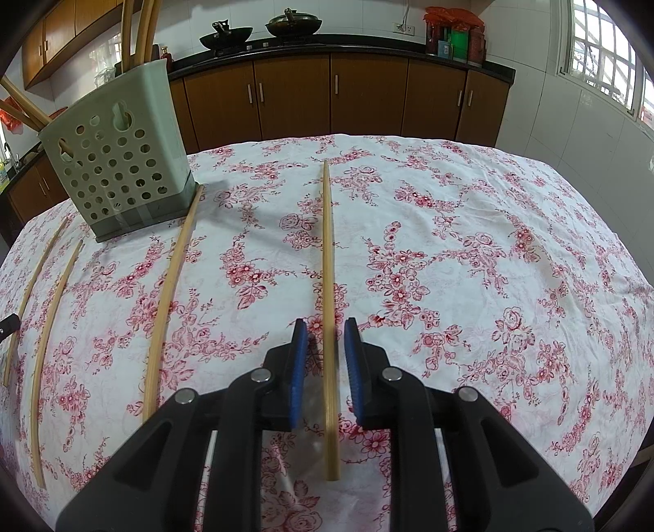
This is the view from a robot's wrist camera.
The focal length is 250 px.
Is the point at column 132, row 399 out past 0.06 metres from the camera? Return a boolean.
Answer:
True
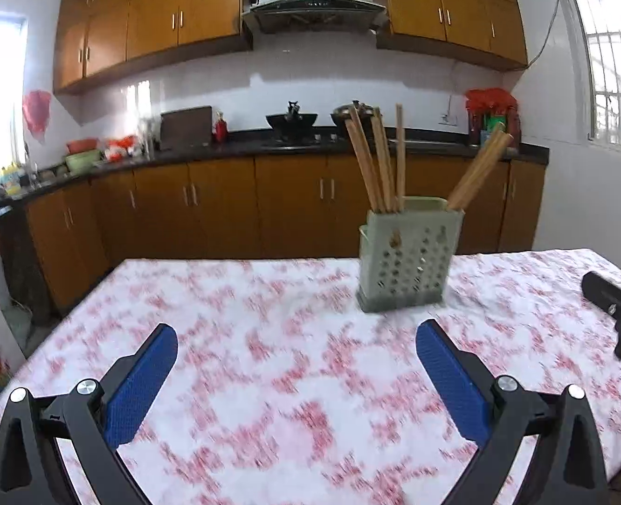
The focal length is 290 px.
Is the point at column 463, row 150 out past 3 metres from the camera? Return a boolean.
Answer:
False
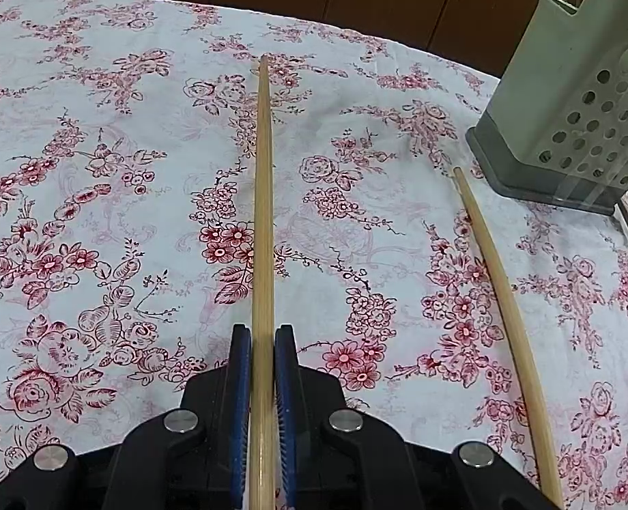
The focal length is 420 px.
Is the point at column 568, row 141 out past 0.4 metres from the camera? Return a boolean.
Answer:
False
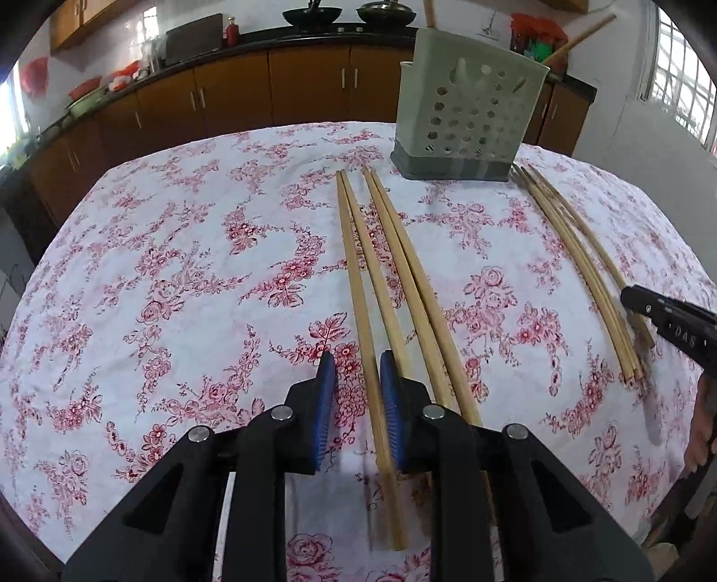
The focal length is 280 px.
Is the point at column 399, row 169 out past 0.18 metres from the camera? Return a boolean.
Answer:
True
